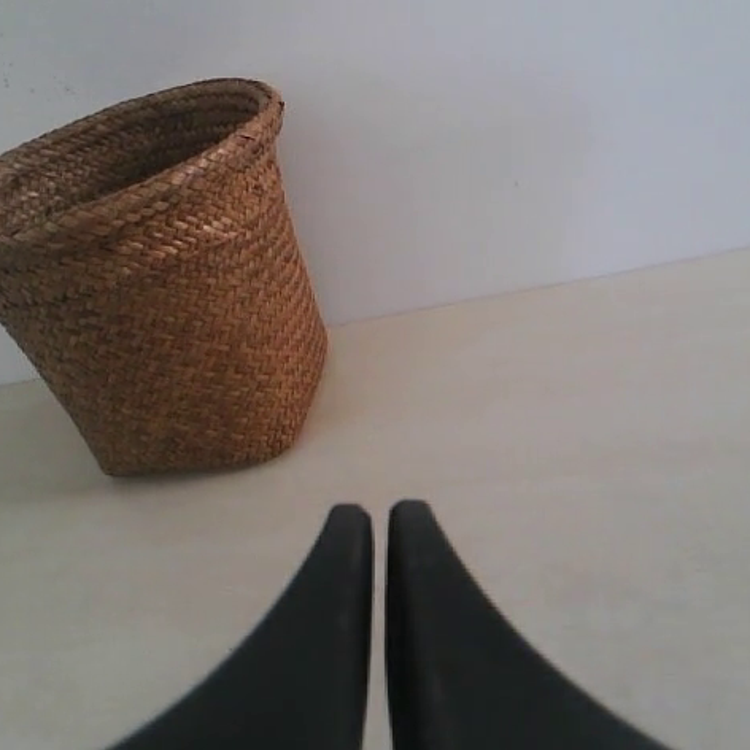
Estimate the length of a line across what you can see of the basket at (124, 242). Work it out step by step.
Physical size ~ 31.2 cm
Edges: (83, 120), (149, 471)
Apparent size = sqrt((149 - 83)**2 + (471 - 120)**2) = 357 px
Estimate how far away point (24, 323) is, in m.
0.519
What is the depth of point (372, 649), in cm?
10.0
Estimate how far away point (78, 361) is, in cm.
53.6
